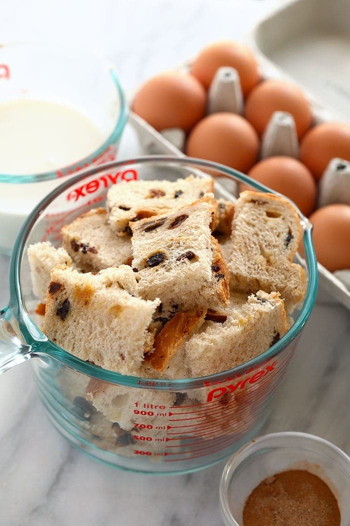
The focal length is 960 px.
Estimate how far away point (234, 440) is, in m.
0.49
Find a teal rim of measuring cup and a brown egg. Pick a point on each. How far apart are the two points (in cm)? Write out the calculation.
Teal rim of measuring cup: pixel (142, 382), depth ~ 41.5 cm
Brown egg: pixel (224, 141), depth ~ 60.1 cm
Offset in the image plane ~ 13.6 cm
Depth offset = 60.1 - 41.5 = 18.6 cm
Straight-line distance = sqrt(offset in the image plane**2 + depth offset**2) = sqrt(13.6**2 + 18.6**2) = 23.0 cm
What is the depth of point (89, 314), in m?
0.44
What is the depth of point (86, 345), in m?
0.44
